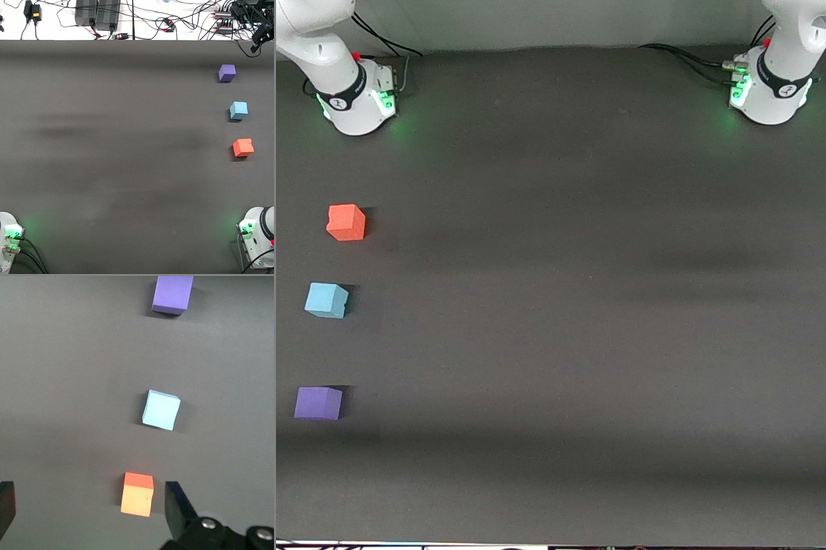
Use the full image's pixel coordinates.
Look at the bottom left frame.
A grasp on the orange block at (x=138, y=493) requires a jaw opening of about 6.1 cm.
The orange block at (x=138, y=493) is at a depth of 52.1 cm.
